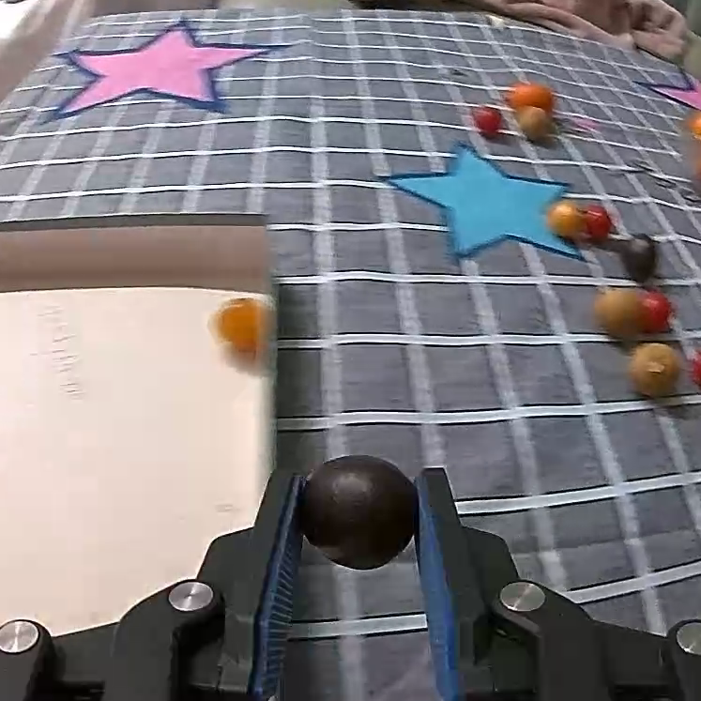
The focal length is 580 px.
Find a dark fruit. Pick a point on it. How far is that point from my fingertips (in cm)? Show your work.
Where the fingertips would meet: pixel (358, 488), depth: about 13.1 cm
Dark fruit: pixel (360, 502), depth: about 10.7 cm
Ahead = object depth - fingertip depth = 10.7 - 13.1 = -2.4 cm
Right of the fingertips: about 0.1 cm
Down from the fingertips: about -0.3 cm
Straight-line distance = sqrt(ahead^2 + right^2 + down^2) = sqrt((-2.4)^2 + 0.1^2 + (-0.3)^2) = 2.4 cm
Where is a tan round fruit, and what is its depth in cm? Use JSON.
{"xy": [652, 367], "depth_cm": 24.5}
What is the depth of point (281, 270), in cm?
29.3
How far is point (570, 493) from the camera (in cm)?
22.1
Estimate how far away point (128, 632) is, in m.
0.066
